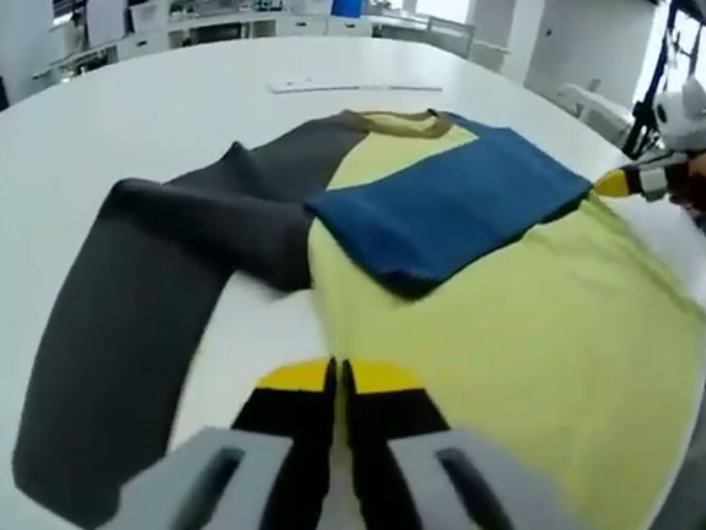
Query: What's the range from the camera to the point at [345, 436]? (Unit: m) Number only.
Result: 0.109
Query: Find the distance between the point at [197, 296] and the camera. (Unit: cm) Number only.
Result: 14.5
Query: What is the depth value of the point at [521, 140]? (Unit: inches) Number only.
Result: 12.8
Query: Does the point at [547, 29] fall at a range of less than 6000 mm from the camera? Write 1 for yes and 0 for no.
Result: 1
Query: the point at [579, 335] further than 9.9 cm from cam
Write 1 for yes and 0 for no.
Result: 1
